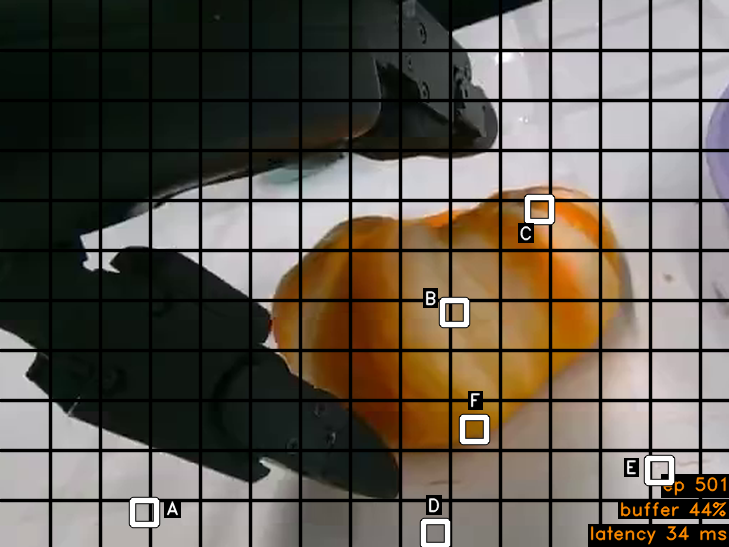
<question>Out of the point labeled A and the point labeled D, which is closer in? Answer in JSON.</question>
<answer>{"estimate": "point labeled D"}</answer>
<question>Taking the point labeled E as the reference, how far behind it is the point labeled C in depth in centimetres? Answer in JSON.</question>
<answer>{"estimate_cm": 3.0}</answer>
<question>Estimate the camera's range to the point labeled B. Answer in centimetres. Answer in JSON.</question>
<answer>{"estimate_cm": 13.5}</answer>
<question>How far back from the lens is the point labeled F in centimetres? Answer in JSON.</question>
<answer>{"estimate_cm": 14.0}</answer>
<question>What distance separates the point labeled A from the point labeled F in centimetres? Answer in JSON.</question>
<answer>{"estimate_cm": 11.2}</answer>
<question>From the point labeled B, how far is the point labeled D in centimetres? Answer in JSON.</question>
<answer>{"estimate_cm": 5.4}</answer>
